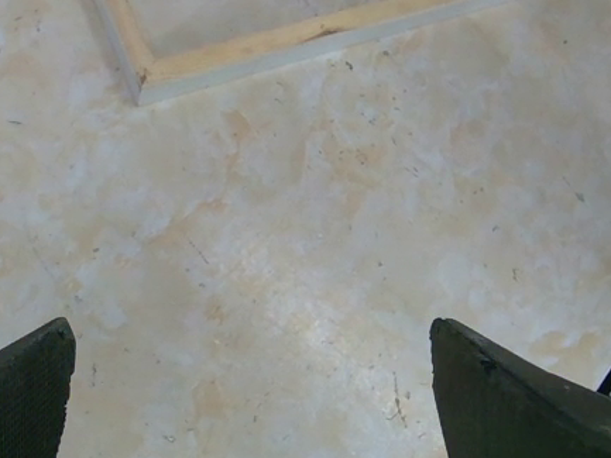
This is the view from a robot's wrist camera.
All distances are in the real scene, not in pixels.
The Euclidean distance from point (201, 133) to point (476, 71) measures 0.199 metres.
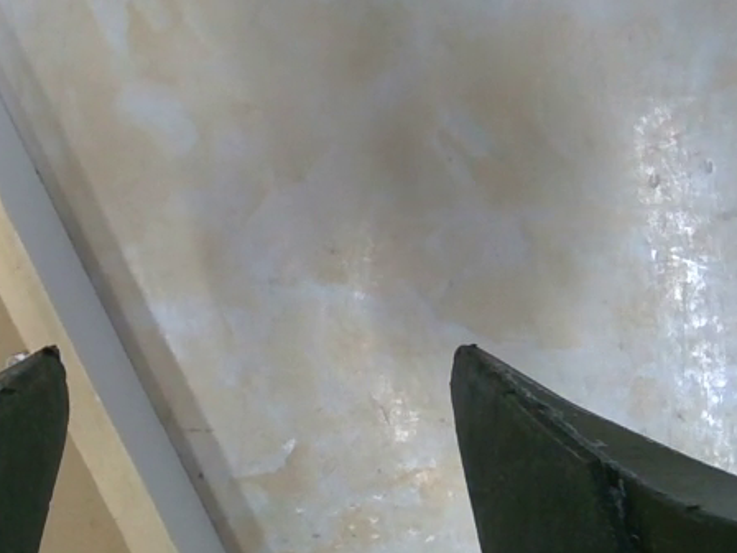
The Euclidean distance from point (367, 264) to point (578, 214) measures 0.052 metres.
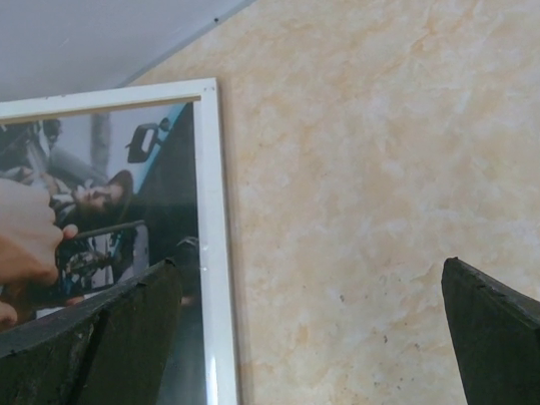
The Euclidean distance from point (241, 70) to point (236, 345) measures 0.335 metres.
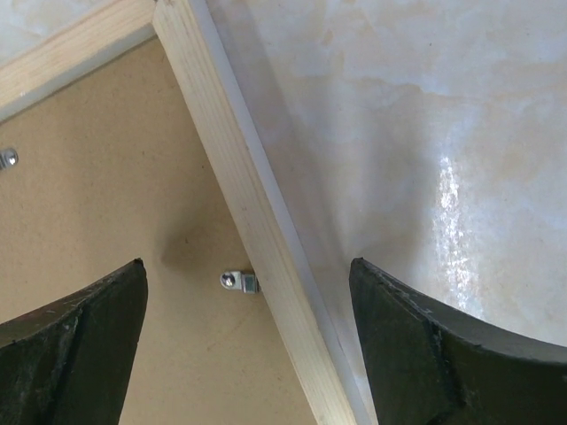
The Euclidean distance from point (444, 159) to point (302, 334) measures 0.085 metres.
